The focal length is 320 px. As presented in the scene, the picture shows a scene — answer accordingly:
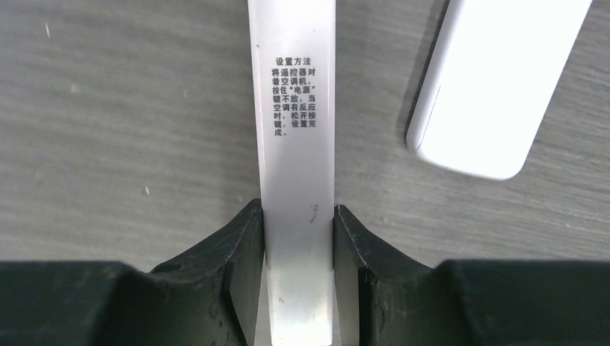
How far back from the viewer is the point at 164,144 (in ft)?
0.491

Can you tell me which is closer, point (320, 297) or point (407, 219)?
point (320, 297)

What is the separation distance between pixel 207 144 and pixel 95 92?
2.10 inches

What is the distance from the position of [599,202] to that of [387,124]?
4.92 inches

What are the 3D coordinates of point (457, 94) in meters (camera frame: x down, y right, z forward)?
(-0.033, 0.064, 0.136)

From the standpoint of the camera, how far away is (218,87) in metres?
0.146

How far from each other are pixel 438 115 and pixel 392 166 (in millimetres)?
33

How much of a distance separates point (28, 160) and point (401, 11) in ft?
0.601

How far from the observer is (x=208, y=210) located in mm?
158

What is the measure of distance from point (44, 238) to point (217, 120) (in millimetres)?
103

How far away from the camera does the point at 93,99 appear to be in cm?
14.4

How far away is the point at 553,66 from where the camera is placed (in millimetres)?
134

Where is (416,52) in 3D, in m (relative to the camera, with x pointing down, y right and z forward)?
(-0.055, 0.051, 0.148)

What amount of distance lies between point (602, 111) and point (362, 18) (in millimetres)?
129

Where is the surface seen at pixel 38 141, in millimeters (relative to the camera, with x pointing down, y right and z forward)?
(-14, -121, 146)

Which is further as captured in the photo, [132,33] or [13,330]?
[132,33]

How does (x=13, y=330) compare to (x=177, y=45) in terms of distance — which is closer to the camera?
(x=13, y=330)

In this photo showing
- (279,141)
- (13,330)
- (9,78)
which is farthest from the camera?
(9,78)

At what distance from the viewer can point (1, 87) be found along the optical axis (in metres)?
0.140

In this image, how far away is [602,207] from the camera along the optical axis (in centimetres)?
17.1

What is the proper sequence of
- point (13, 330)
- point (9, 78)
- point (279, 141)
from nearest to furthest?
point (13, 330), point (279, 141), point (9, 78)

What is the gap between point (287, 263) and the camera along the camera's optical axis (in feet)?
0.439

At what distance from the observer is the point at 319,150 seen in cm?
12.1
